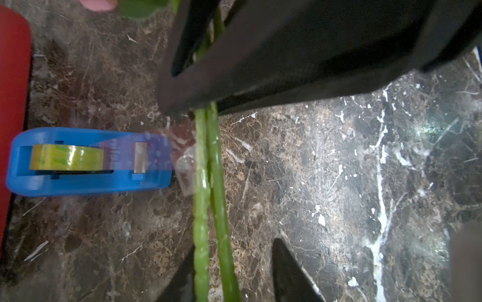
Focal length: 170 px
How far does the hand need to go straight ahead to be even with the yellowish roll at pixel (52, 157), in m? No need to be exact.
0.05 metres from the fingertips.
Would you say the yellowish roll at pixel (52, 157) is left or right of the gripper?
Left, I think.
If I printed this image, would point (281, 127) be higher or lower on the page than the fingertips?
In the image, point (281, 127) appears higher than the fingertips.
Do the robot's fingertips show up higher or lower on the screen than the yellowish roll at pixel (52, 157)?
In the image, the robot's fingertips appear lower than the yellowish roll at pixel (52, 157).
